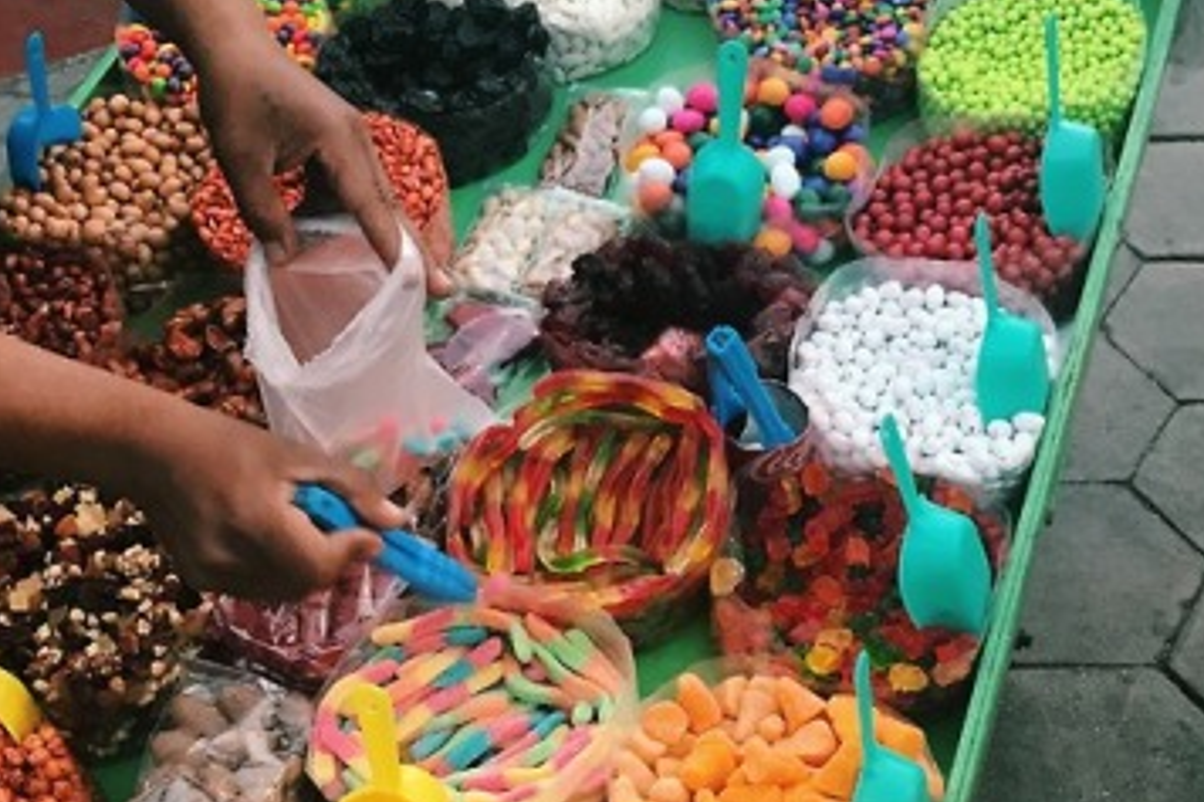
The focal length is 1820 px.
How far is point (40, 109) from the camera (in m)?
2.227
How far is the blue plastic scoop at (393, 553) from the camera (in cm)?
151.9
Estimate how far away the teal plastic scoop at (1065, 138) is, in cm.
202.1
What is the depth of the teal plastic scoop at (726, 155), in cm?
210.0
